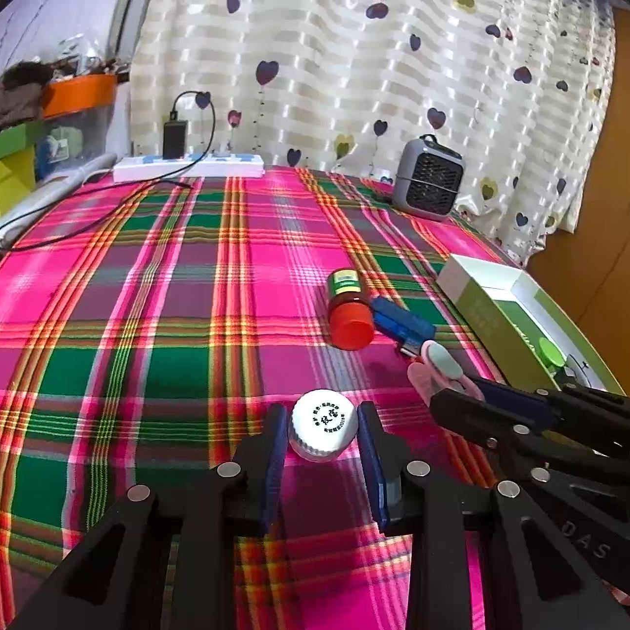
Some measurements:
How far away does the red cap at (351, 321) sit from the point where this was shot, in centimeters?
The camera is 18 centimeters from the red cap at (351, 321).
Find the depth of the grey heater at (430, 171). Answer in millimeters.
I'd say 408 millimeters.
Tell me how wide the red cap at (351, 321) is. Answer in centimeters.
Maybe 3 centimeters.
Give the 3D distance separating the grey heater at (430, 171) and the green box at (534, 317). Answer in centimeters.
Roughly 27 centimeters.
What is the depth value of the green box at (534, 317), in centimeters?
Maybe 31 centimeters.
